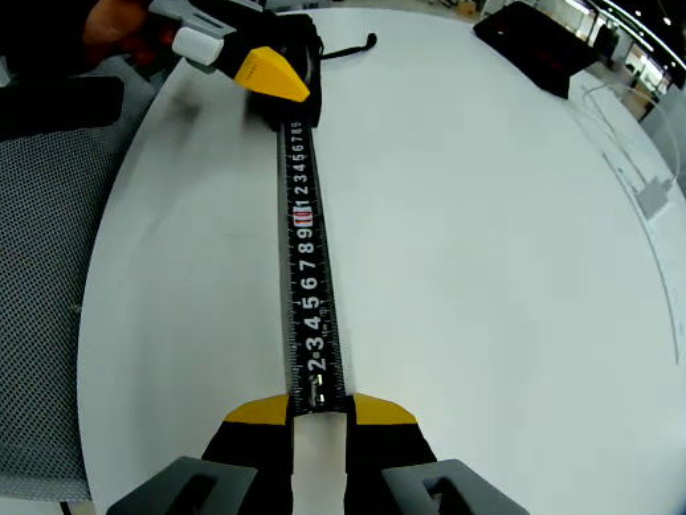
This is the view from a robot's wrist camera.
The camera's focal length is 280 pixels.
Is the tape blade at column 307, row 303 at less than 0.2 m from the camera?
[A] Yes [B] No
[A]

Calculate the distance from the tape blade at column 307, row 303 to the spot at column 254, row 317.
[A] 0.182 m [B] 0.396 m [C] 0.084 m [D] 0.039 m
[D]

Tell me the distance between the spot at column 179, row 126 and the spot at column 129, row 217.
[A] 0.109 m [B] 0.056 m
[A]

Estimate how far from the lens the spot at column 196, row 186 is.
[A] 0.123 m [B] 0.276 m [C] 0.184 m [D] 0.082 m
[C]

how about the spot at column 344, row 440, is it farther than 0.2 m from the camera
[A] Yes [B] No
[B]

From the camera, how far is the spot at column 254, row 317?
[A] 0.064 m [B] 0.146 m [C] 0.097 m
[B]

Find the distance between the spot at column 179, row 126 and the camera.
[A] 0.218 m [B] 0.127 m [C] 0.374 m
[A]

